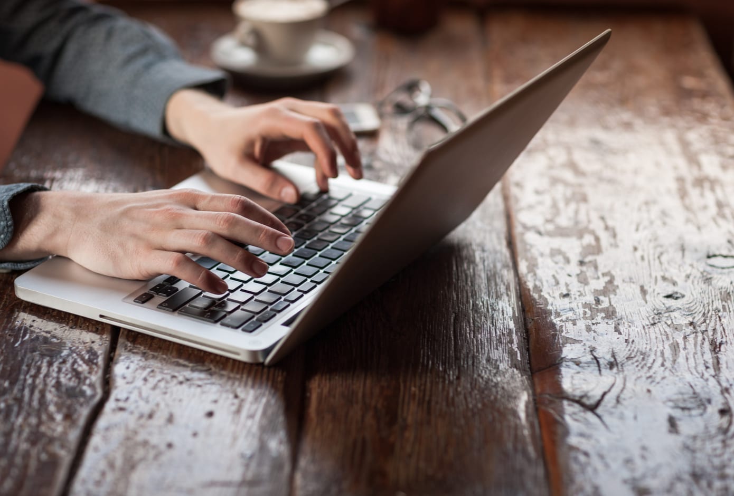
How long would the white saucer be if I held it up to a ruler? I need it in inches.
6.0 inches
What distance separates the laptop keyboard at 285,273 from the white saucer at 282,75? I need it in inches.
18.1 inches
